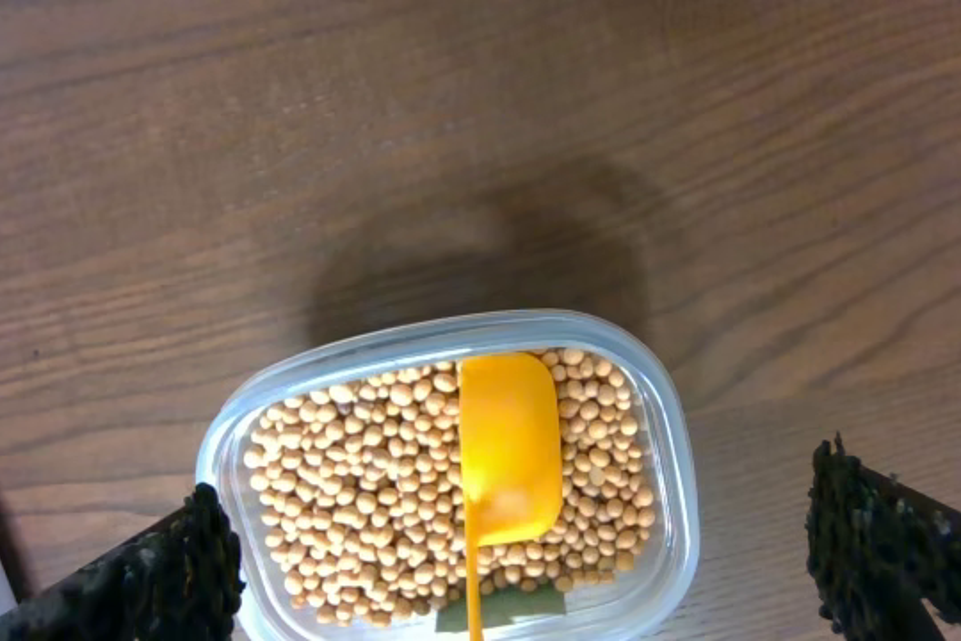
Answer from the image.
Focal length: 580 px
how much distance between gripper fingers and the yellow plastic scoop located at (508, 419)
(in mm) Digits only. 90
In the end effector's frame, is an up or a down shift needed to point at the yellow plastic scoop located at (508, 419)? down
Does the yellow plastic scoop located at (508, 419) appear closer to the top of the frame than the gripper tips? yes
